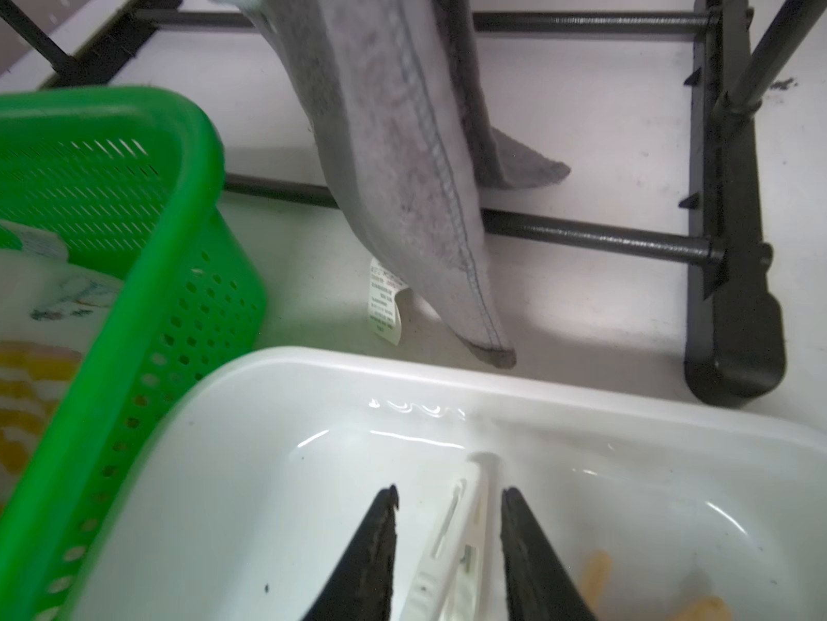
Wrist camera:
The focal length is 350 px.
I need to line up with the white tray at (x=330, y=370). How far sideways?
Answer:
left: 1.7 inches
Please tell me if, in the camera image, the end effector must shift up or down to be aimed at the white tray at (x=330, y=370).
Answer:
up
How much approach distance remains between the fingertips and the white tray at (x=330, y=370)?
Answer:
1.6 inches
